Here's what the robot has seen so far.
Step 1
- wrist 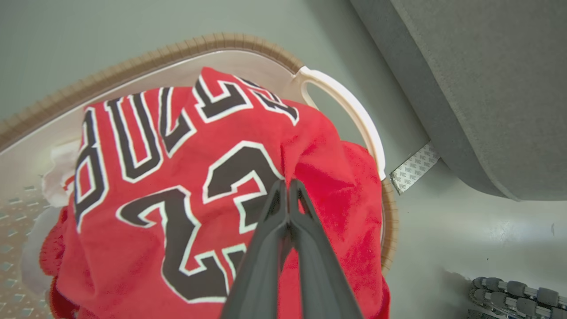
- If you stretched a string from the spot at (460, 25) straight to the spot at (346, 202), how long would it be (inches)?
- ~10.4 inches
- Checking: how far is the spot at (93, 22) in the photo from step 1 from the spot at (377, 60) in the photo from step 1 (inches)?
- ~17.8 inches
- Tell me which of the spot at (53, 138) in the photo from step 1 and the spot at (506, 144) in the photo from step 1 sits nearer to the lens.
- the spot at (53, 138) in the photo from step 1
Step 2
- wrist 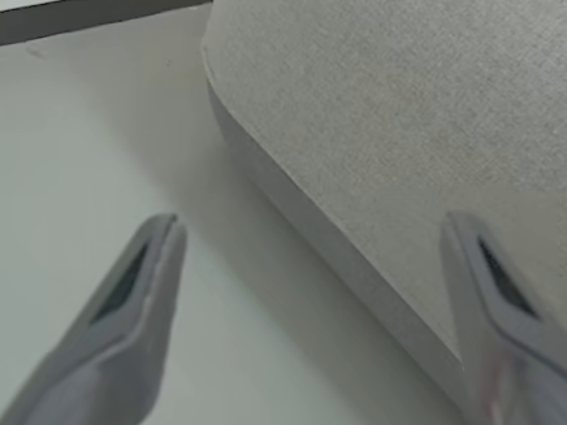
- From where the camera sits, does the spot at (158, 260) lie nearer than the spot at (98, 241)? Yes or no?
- yes
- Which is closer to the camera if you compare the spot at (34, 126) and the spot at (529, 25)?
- the spot at (529, 25)
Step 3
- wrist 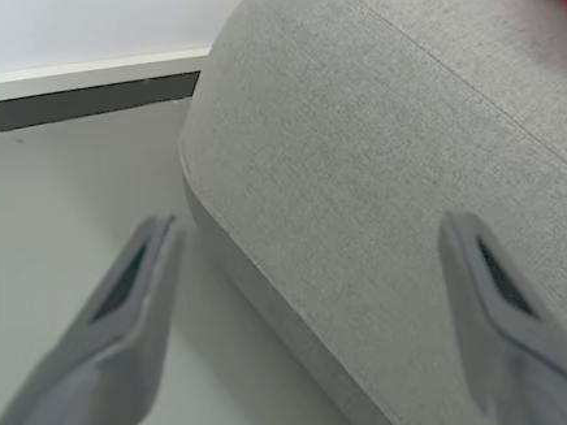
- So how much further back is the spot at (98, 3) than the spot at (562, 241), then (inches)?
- ~11.7 inches
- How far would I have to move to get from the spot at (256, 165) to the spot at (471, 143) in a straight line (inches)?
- ~6.7 inches
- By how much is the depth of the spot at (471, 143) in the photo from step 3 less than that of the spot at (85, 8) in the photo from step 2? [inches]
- 11.2 inches
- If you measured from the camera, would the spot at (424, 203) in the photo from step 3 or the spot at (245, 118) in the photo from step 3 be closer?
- the spot at (424, 203) in the photo from step 3
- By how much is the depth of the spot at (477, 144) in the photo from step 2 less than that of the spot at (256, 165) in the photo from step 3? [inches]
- 4.9 inches
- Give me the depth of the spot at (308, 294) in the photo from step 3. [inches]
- ~18.9 inches
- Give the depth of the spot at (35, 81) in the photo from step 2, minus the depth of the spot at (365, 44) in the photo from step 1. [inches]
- 7.9 inches
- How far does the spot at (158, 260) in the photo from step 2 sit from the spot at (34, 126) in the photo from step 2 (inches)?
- ~20.8 inches
